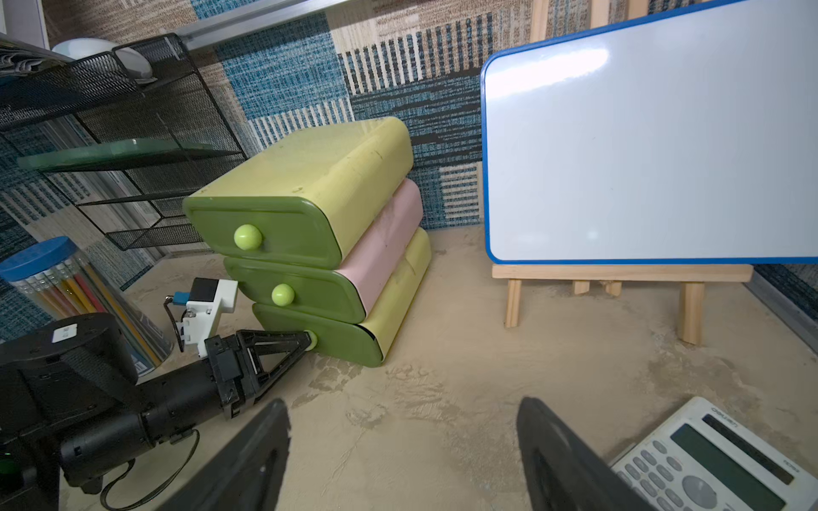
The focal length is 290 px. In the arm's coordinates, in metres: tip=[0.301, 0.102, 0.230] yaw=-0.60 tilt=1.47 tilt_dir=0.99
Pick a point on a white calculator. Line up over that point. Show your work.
White calculator: pixel (700, 463)
Where the gripper would land: below the image
Offset right in the image ≈ 0.195 m
Offset up in the image ≈ 0.056 m
Image right, in the arm's axes = (cos(yaw), sin(yaw)) = (cos(-0.60), sin(-0.60)) = (0.825, -0.565)
Image up, in the arm's axes = (-sin(yaw), cos(yaw)) = (0.565, 0.825)
Move = offset right · image right + offset up · image up = 0.195 · (0.825, -0.565) + 0.056 · (0.565, 0.825) = (0.193, -0.064) m
Goal = tip + move = (0.301, 0.102) + (0.193, -0.064) = (0.494, 0.038) m
Distance to move = √(0.193² + (-0.064)²) = 0.203 m
Already lined up (within 0.02 m)? 0.203 ≥ 0.02, so no
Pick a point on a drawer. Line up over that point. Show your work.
Drawer: pixel (291, 208)
Where the gripper would land: below the image
Offset right in the image ≈ -0.099 m
Offset up in the image ≈ 0.176 m
Image right, in the arm's axes = (cos(yaw), sin(yaw)) = (cos(-0.60), sin(-0.60)) = (0.825, -0.565)
Image up, in the arm's axes = (-sin(yaw), cos(yaw)) = (0.565, 0.825)
Move = offset right · image right + offset up · image up = -0.099 · (0.825, -0.565) + 0.176 · (0.565, 0.825) = (0.018, 0.201) m
Goal = tip + move = (0.301, 0.102) + (0.018, 0.201) = (0.319, 0.303) m
Distance to move = √(0.018² + 0.201²) = 0.202 m
Already lined up (within 0.02 m)? 0.202 ≥ 0.02, so no
